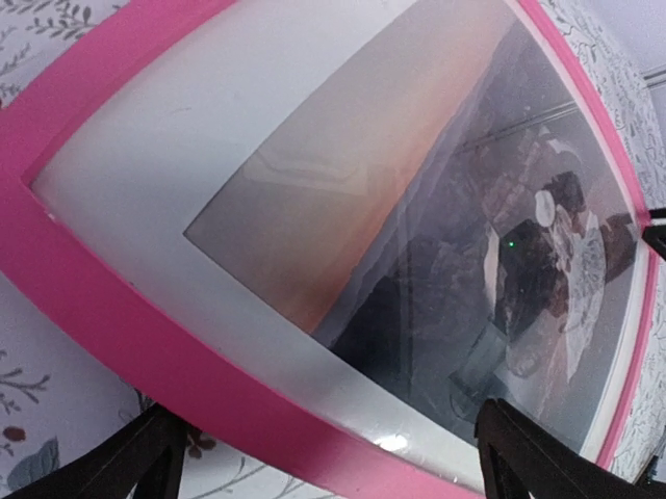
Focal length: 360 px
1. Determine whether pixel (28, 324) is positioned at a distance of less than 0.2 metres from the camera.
Yes.
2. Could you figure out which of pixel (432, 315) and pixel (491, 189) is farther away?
Pixel (491, 189).
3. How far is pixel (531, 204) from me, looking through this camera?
Approx. 0.180 metres.
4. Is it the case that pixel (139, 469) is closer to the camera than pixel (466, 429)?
Yes.
